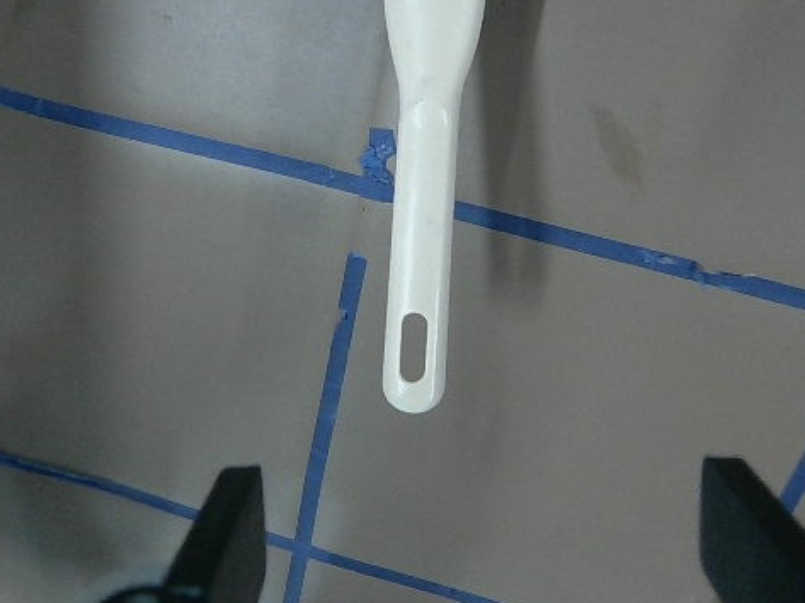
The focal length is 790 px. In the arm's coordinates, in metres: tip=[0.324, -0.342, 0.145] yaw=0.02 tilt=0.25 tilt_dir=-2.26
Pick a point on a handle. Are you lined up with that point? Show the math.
Handle: pixel (424, 142)
Spot straight below the gripper: (515, 219)
Gap right in the image ≈ -0.027 m
Gap up in the image ≈ 0.045 m
Image right, in the arm's axes = (cos(yaw), sin(yaw)) = (cos(0.02), sin(0.02)) = (1.000, 0.020)
Image up, in the arm's axes = (-sin(yaw), cos(yaw)) = (-0.020, 1.000)
Move = gap right · image right + gap up · image up = -0.027 · (1.000, 0.020) + 0.045 · (-0.020, 1.000) = (-0.028, 0.044) m
Goal = tip + move = (0.324, -0.342) + (-0.028, 0.044) = (0.296, -0.298) m
Length of the move = √((-0.028)² + 0.044²) = 0.052 m
Lined up (within 0.02 m)? 0.052 ≥ 0.02, so no
